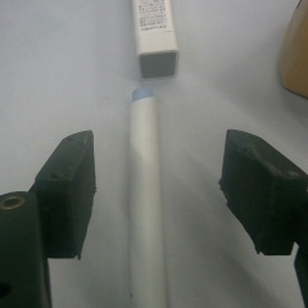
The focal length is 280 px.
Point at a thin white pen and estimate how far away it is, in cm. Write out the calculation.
Pixel: (147, 174)
Opposite edges: (129, 198), (160, 197)
Span in pixels = √((160 − 129)² + (198 − 197)²) = 31 px
Actual span ≈ 1.2 cm
Depth = focal length × actual span / span in pixels = 280 × 1.2 / 31 = 10.8 cm
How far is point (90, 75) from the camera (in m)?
0.148
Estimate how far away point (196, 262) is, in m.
0.104
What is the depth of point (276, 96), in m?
0.134
